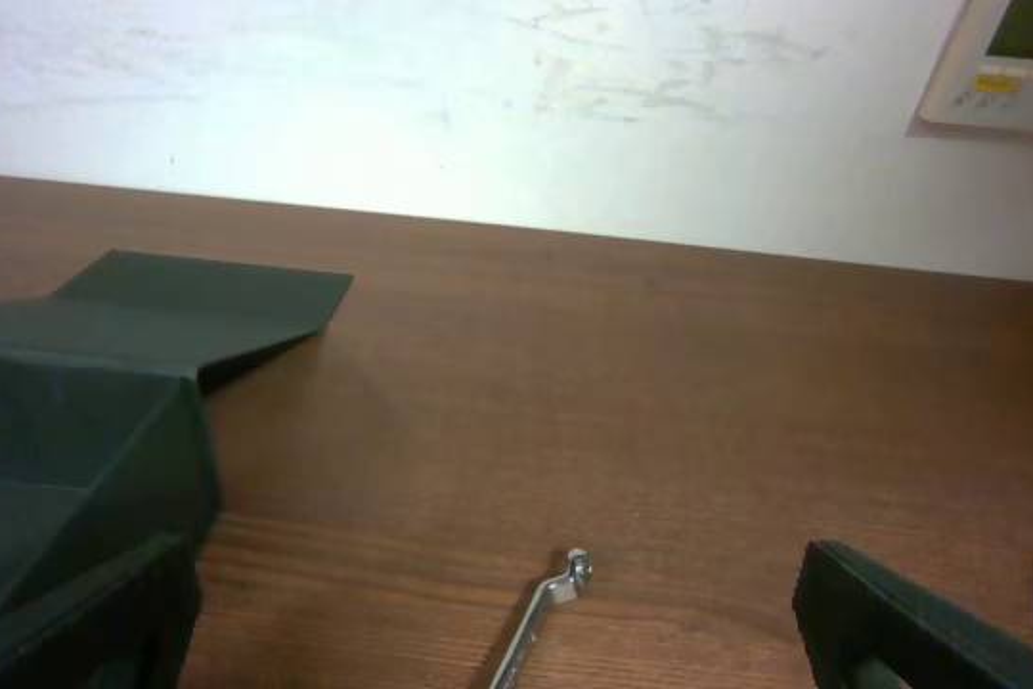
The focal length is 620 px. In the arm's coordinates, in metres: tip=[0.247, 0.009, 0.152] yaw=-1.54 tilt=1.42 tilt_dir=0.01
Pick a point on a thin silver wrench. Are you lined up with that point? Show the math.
Thin silver wrench: pixel (559, 590)
Where the gripper would land, going straight down: below the image
Offset right in the image ≈ 0.041 m
Offset up in the image ≈ 0.113 m
Image right, in the arm's axes = (cos(yaw), sin(yaw)) = (cos(-1.54), sin(-1.54)) = (0.031, -1.000)
Image up, in the arm's axes = (-sin(yaw), cos(yaw)) = (1.000, 0.031)
Move = offset right × image right + offset up × image up = 0.041 × (0.031, -1.000) + 0.113 × (1.000, 0.031) = (0.114, -0.037) m
Goal = tip + move = (0.247, 0.009) + (0.114, -0.037) = (0.361, -0.028) m
Distance to move = √(0.114² + (-0.037)²) = 0.120 m
Lined up (within 0.02 m)? 0.120 ≥ 0.02, so no
